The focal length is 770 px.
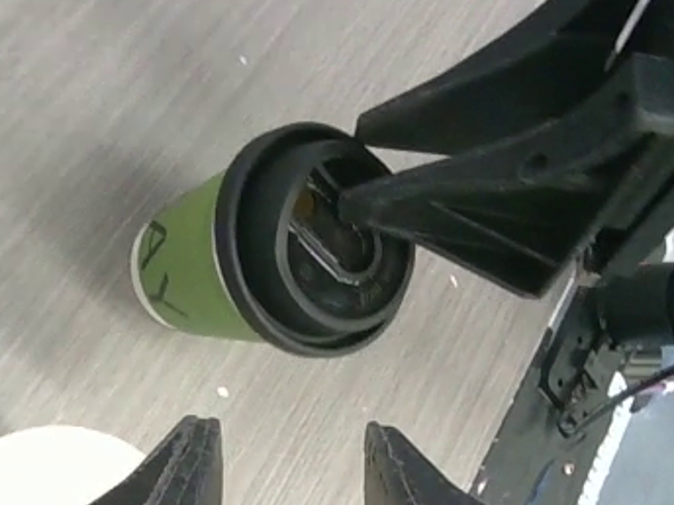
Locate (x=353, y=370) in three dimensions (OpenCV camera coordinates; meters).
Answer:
(0.009, 0.068, 0.439)

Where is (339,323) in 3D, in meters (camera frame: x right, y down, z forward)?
(0.001, 0.026, 0.282)

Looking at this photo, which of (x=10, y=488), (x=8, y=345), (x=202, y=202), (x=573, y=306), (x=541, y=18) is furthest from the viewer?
(x=573, y=306)

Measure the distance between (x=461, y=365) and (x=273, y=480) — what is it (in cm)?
16.1

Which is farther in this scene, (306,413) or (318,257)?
(306,413)

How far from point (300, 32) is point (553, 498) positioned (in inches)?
14.28

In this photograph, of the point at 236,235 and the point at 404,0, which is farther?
the point at 404,0

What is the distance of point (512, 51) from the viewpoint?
26.6cm

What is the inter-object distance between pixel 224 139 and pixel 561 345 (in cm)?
29.9

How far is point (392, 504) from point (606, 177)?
0.152m

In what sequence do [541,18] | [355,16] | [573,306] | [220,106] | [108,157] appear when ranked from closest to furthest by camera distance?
[541,18] < [108,157] < [220,106] < [355,16] < [573,306]

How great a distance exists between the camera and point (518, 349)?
0.538m

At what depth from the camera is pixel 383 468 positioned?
0.111 metres

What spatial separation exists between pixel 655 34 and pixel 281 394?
9.98 inches

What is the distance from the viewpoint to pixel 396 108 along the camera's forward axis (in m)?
0.293

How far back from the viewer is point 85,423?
33.4cm

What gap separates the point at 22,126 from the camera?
1.091 ft

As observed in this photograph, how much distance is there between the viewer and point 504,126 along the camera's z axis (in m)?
0.289

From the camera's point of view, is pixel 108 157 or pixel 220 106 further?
pixel 220 106

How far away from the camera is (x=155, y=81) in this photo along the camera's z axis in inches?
14.88

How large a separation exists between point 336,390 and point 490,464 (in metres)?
0.145

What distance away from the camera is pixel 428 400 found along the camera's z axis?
477mm

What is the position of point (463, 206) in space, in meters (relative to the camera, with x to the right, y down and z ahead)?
(0.042, -0.015, 0.261)
